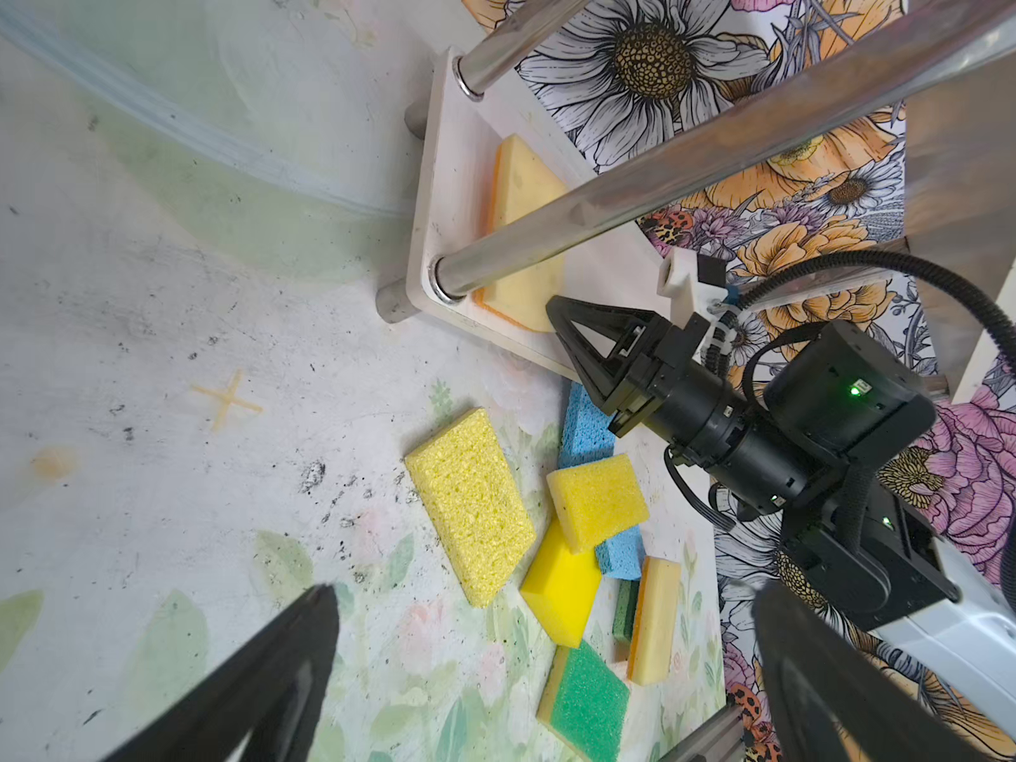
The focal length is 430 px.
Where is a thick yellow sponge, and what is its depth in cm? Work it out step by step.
Location: (459, 467)
Edge pixels: (442, 431), (507, 580)
Size in pixels = √((507 - 442)² + (580 - 431)²) = 163 px
Actual size ≈ 12.3 cm
Depth = focal length × actual size / size in pixels = 430 × 12.3 / 163 = 32.4 cm
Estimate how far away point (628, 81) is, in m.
0.545
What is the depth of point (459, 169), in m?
0.298
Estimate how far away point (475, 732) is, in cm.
30.8
